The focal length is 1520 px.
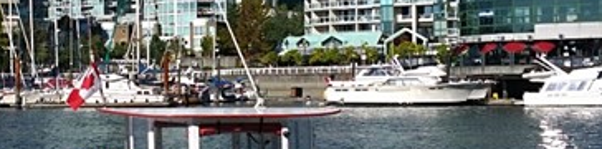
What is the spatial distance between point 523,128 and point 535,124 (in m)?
3.18

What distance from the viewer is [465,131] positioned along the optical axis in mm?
73065

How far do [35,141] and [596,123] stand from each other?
2893cm

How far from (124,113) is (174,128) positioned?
0.77m

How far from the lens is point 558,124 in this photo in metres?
78.0

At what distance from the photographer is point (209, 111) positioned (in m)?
20.6

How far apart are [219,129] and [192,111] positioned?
0.47 metres

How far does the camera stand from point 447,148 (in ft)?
202

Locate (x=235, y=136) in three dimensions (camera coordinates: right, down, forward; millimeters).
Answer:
(-925, 878, 21586)

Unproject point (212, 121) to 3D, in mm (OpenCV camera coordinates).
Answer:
(-1202, 641, 20704)

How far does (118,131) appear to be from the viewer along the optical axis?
3021 inches

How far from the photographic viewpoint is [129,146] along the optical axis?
21230 mm

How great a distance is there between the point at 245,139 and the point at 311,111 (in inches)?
46.1

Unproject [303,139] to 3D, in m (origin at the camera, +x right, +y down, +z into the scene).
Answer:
(0.03, 0.89, 20.89)

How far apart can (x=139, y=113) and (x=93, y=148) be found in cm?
4236

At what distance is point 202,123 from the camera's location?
20616 mm

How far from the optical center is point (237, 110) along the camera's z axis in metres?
21.4

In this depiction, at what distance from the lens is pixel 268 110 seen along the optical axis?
2140cm
